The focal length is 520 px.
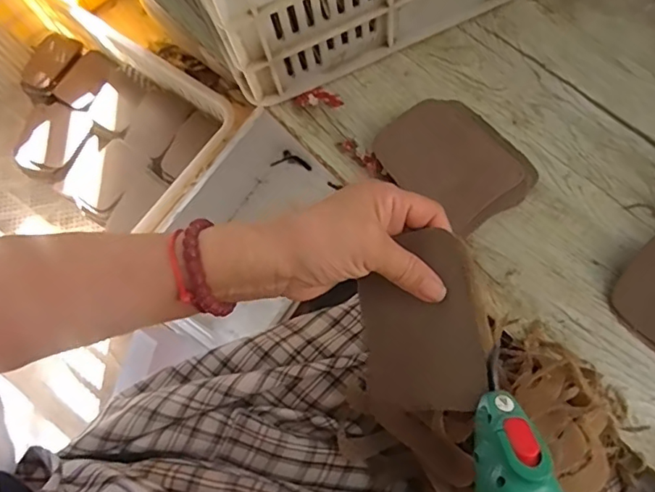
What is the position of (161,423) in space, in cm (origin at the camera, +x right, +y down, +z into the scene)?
(-12.3, 13.2, 40.0)

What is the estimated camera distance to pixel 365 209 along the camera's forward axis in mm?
312

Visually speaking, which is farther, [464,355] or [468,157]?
[468,157]

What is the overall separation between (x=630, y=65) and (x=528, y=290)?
0.813ft

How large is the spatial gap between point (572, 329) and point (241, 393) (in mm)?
260

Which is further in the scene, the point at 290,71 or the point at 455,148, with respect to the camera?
the point at 290,71

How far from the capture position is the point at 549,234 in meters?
0.424

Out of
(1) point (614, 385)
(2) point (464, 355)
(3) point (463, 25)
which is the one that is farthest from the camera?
(3) point (463, 25)

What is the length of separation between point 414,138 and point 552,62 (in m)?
0.173

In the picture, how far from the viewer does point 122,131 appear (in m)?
1.044

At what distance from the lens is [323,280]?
0.305 meters

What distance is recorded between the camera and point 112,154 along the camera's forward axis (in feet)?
3.351

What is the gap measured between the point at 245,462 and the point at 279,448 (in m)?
0.029

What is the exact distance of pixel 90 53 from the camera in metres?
1.156

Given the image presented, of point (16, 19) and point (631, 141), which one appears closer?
point (631, 141)

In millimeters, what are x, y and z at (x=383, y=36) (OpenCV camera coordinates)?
(53, -195, 485)

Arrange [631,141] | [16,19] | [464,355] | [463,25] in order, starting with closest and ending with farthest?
[464,355] < [631,141] < [463,25] < [16,19]

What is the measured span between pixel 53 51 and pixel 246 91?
924 mm

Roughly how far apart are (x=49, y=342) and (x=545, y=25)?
0.501m

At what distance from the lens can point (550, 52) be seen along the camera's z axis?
48.7 centimetres

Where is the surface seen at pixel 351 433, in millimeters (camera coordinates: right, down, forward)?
(19, 146, 405)

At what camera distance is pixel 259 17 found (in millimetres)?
398

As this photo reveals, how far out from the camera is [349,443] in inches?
16.01
